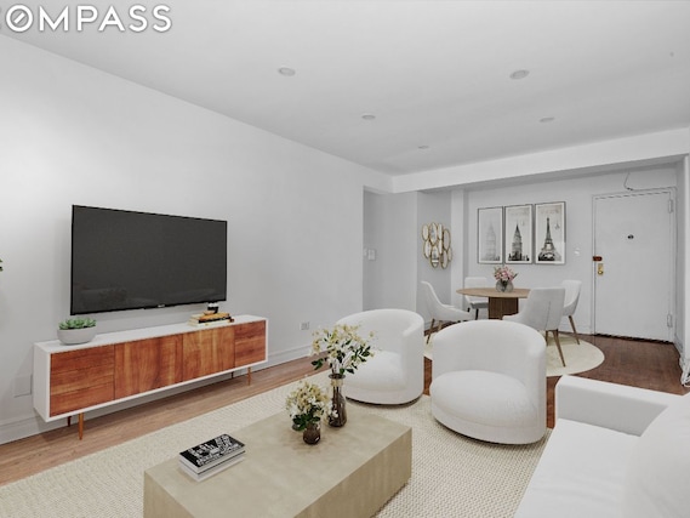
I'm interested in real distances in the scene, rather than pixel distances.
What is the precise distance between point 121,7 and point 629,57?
3477 mm

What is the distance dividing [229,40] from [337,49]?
74 centimetres

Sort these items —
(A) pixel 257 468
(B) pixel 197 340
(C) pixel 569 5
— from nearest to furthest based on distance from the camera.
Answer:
(A) pixel 257 468 → (C) pixel 569 5 → (B) pixel 197 340

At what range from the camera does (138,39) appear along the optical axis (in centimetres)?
266

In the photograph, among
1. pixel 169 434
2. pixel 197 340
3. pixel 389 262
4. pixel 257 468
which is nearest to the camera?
pixel 257 468

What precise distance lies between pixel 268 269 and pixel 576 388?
324 cm

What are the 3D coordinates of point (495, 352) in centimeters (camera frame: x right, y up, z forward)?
(111, -69, 274)

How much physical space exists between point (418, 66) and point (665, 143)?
3.32 meters

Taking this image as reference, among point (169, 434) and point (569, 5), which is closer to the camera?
point (569, 5)

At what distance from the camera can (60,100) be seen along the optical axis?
9.44ft

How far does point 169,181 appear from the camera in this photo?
3.51 meters

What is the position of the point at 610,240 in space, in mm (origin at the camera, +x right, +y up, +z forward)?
(4013, 274, 5555)

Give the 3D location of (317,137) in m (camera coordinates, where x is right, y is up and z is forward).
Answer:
(-0.33, 1.46, 4.56)

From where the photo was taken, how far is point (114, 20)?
249 cm

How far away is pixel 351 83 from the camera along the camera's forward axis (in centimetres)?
320

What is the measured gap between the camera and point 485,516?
70.5 inches

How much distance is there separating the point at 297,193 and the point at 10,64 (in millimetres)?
2709

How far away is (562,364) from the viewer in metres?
4.13

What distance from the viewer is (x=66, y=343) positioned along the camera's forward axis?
8.68 ft

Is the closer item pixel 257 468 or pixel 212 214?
pixel 257 468

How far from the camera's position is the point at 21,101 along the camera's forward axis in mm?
2710

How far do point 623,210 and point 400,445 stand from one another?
5459mm
